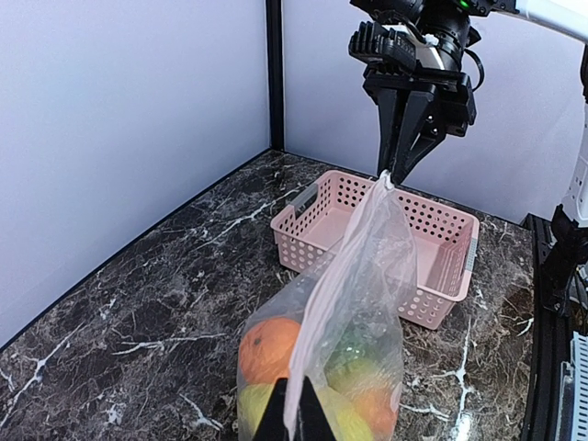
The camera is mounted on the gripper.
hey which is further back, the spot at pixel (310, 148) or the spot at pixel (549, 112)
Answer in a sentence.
Out of the spot at pixel (310, 148) and the spot at pixel (549, 112), the one further from the camera is the spot at pixel (310, 148).
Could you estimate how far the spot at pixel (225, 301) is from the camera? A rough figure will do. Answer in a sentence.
Looking through the camera, the spot at pixel (225, 301) is about 0.46 metres away.
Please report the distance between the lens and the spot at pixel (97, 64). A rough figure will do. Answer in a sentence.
The spot at pixel (97, 64) lies at roughly 0.41 metres from the camera.
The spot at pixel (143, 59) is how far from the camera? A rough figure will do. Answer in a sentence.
From the look of it, the spot at pixel (143, 59) is 0.48 metres from the camera.
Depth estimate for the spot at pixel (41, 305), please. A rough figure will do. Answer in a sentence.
Measured from the camera, the spot at pixel (41, 305) is 0.44 metres away.
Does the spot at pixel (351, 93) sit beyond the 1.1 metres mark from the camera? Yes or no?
No.
